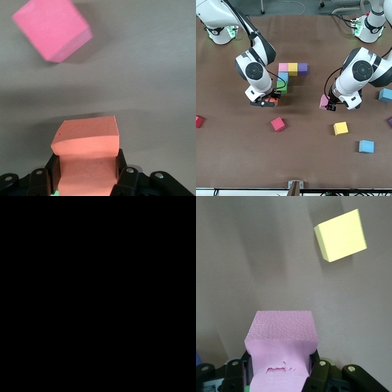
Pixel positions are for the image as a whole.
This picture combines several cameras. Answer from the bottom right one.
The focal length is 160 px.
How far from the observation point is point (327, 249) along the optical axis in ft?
0.814

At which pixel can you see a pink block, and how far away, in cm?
(282, 353), 14.1 cm

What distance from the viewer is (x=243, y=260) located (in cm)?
31.5

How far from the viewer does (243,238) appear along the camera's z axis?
0.994ft

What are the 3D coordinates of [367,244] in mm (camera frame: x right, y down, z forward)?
(142, -95, 305)

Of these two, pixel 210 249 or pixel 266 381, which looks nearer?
pixel 266 381

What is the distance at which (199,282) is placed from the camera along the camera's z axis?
328 mm

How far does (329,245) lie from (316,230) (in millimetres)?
51

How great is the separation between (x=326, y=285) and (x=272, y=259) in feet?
0.398

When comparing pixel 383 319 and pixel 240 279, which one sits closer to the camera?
pixel 240 279

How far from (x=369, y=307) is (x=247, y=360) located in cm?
30.0

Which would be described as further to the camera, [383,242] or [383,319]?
[383,319]

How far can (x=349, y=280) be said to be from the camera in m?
0.326

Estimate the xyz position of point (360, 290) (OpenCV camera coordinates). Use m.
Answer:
(0.139, -0.007, 0.332)

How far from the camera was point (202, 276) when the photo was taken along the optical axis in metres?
0.325

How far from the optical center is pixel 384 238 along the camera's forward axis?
0.989ft

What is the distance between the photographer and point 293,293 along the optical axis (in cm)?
33.5

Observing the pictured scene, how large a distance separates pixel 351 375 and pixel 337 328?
10.57 inches
